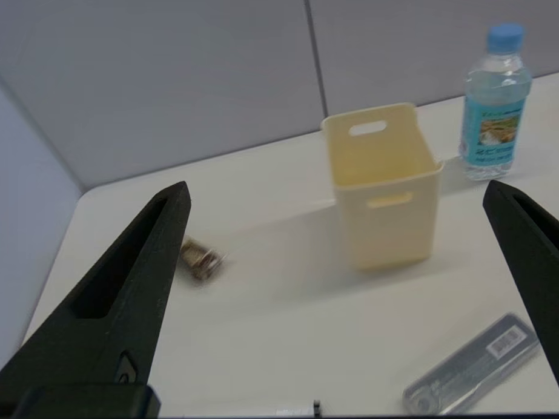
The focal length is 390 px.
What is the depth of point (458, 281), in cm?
39.1
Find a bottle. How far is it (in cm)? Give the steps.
Position in the image: (499, 79)
Edges: (475, 180), (512, 24)
Size in pixels = sqrt((512 - 475)^2 + (180 - 24)^2) = 160 px
Actual size ≈ 17.7 cm
Distance from the camera = focal length * actual size / size in pixels = 390 * 17.7 / 160 = 43.1 cm
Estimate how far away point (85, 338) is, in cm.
6.7
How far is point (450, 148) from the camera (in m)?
0.539
